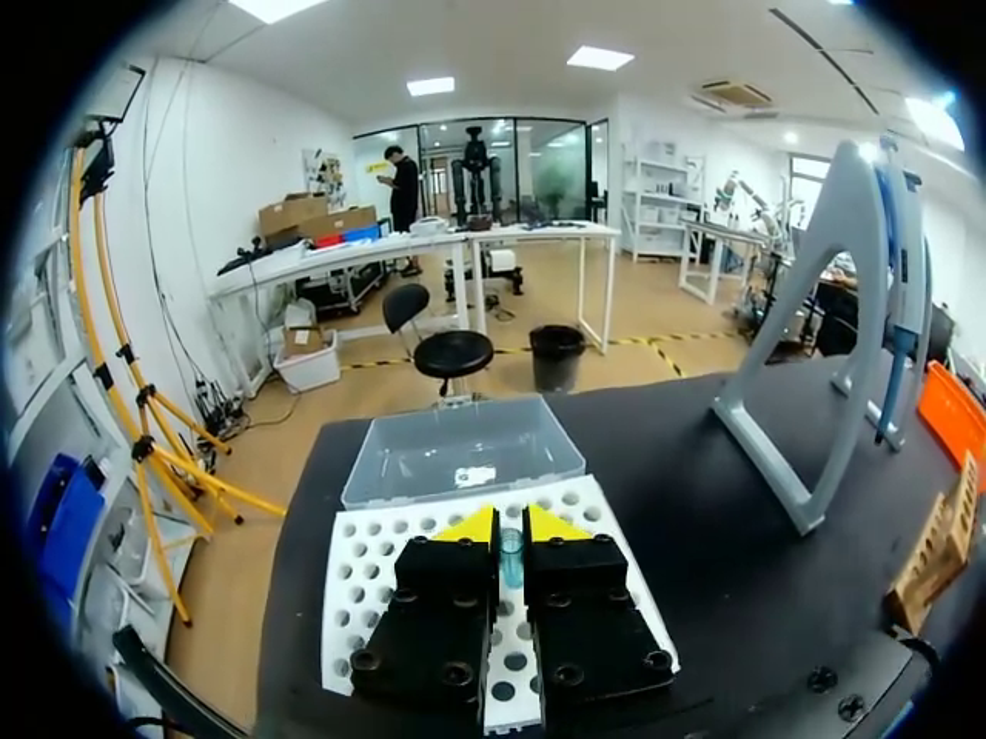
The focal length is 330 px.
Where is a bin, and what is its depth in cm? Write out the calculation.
Position in the image: (563, 373)
Opposite edges: (533, 358), (578, 358)
Apparent size = 578 − 533 = 45 px
Actual size ≈ 20.6 cm
Distance from the camera = focal length × actual size / apparent size = 330 × 20.6 / 45 = 151.1 cm
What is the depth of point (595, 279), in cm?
322.9
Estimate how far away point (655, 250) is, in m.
3.964
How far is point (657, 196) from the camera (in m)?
3.571
